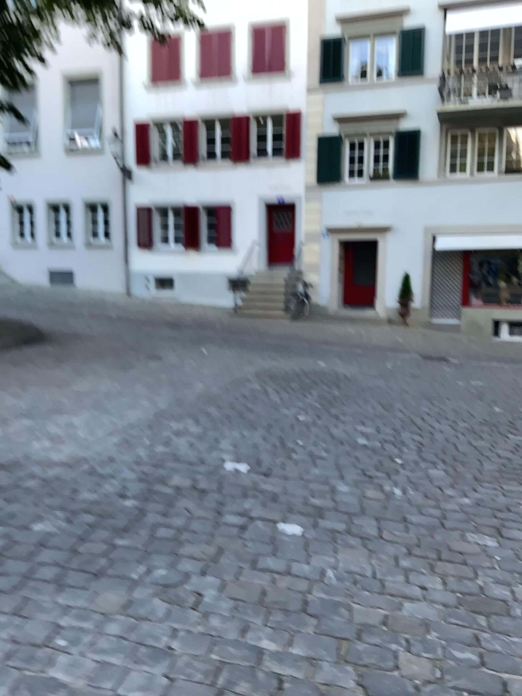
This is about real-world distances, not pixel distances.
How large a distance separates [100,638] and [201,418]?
9.74ft

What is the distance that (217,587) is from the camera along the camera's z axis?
232 cm

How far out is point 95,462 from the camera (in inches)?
144

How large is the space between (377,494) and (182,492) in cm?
114

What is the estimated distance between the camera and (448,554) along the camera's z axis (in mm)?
2742

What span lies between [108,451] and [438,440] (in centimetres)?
256

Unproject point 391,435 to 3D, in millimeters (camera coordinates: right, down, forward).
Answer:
(1077, 775, 4781)

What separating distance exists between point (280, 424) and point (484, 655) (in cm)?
302

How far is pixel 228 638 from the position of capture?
2.01 m

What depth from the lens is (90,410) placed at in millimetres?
4891

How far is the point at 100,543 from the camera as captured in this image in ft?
8.61

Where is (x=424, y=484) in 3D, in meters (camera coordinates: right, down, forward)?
(1.03, 0.90, 3.66)

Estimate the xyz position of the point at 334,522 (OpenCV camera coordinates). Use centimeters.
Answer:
(38, 94, 301)

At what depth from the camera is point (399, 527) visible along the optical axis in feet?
9.84

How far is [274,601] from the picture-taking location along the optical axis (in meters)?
2.25

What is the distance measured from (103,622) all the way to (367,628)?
94 cm

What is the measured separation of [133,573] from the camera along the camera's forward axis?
238 centimetres
